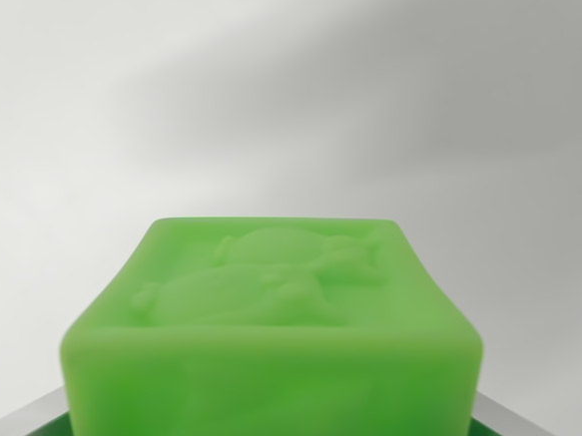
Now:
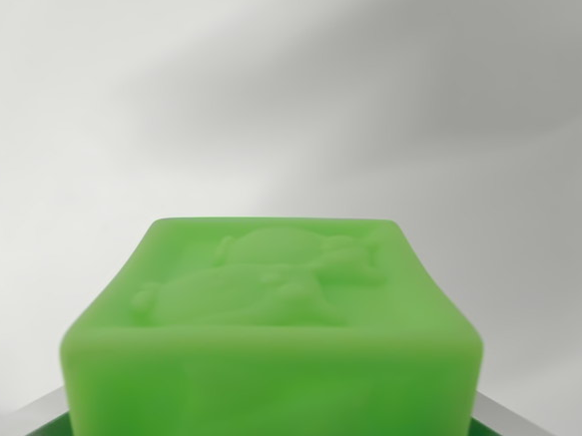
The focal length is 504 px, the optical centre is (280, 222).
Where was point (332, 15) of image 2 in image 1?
[258, 99]
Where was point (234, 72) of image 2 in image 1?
[158, 148]
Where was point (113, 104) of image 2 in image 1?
[35, 172]
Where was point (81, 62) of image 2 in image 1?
[3, 130]
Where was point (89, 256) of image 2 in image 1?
[9, 319]
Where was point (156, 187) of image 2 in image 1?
[78, 254]
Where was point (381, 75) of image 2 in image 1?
[306, 159]
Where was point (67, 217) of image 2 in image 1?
out of view
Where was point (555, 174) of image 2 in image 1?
[476, 262]
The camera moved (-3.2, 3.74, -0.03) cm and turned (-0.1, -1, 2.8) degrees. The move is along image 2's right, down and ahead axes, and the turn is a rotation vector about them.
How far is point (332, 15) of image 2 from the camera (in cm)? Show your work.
Match in image 1: (258, 99)
Lens distortion: small
Corrected for the turn = (258, 99) rotated by (0.1, 1, -2.8) degrees = (261, 99)
Disparity in y = 99 − 15 = 84 px
Pixels from centre = 99 − 222 = -123 px
Depth = (focal length × move down − pixels from centre × move ahead) / disparity = (504 × 3.74 − (-123) × (-0.03)) / 84 = (1884.96 − 3.69) / 84 = 1881.27 / 84 = 22.4 cm
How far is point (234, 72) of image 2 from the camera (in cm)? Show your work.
Match in image 1: (158, 148)
Lens distortion: small
Corrected for the turn = (158, 148) rotated by (0.1, 1, -2.8) degrees = (164, 153)
Disparity in y = 153 − 72 = 81 px
Pixels from centre = 153 − 222 = -69 px
Depth = (focal length × move down − pixels from centre × move ahead) / disparity = (504 × 3.74 − (-69) × (-0.03)) / 81 = (1884.96 − 2.07) / 81 = 1882.89 / 81 = 23.2 cm
